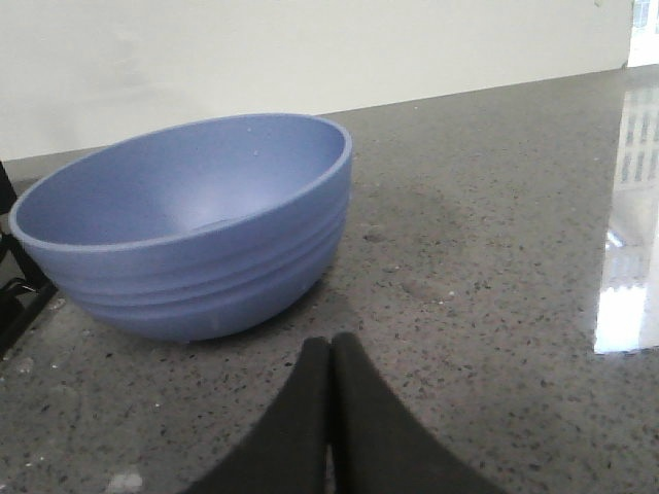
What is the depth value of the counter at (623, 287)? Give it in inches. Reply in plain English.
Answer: Looking through the camera, the counter at (623, 287) is about 8.8 inches away.
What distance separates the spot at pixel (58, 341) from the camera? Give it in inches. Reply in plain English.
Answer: Along the camera's viewing axis, the spot at pixel (58, 341) is 10.0 inches out.
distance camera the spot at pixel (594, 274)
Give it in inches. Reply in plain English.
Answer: The spot at pixel (594, 274) has a depth from the camera of 9.3 inches.
